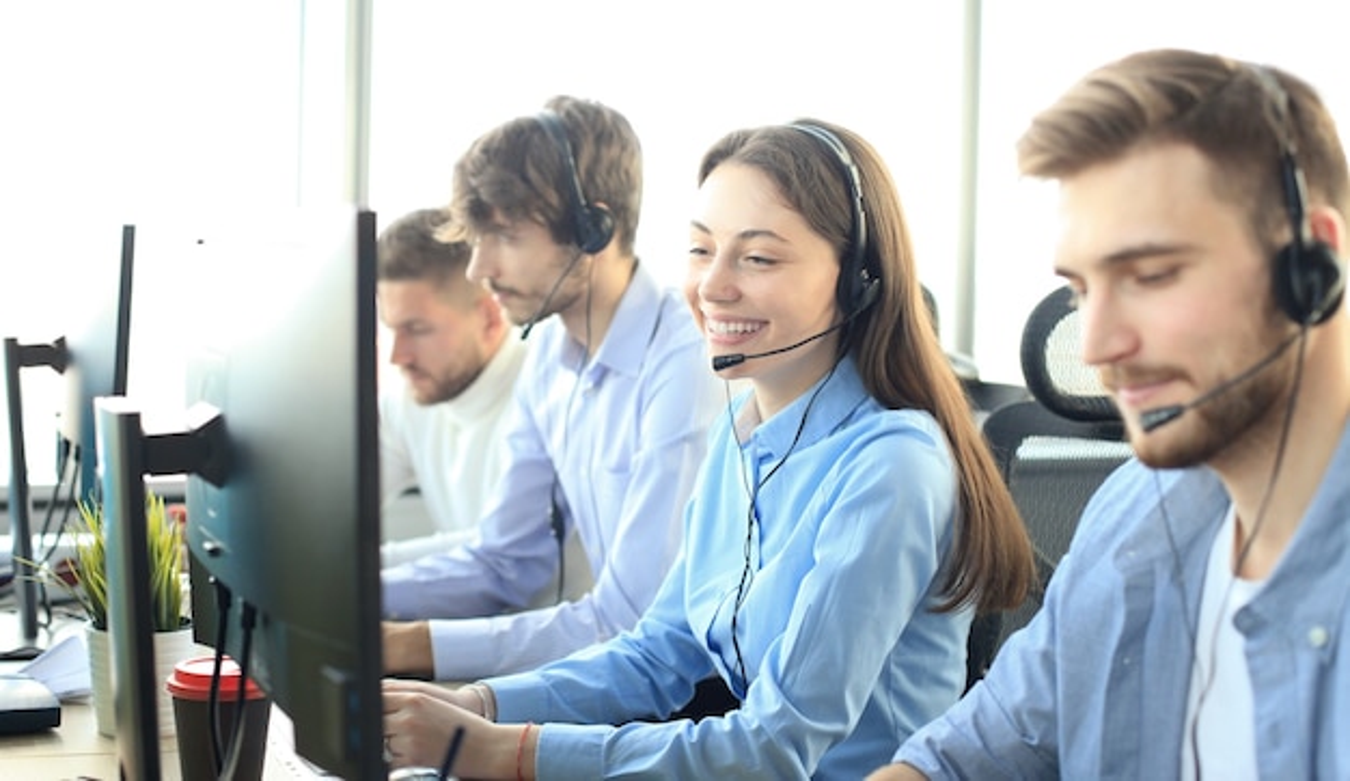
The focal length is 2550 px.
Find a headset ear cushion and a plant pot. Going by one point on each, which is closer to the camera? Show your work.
Headset ear cushion: pixel (1307, 283), depth ≈ 171.0 cm
Plant pot: pixel (162, 669), depth ≈ 214.0 cm
Compare the depths: 171.0 < 214.0
Closer to the camera: headset ear cushion
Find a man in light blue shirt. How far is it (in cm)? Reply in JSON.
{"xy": [566, 408], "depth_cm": 307.1}
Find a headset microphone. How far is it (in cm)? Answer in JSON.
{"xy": [1215, 391], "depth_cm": 174.8}
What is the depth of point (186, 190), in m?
4.01
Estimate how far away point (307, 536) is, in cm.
159.0
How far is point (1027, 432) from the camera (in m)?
2.55
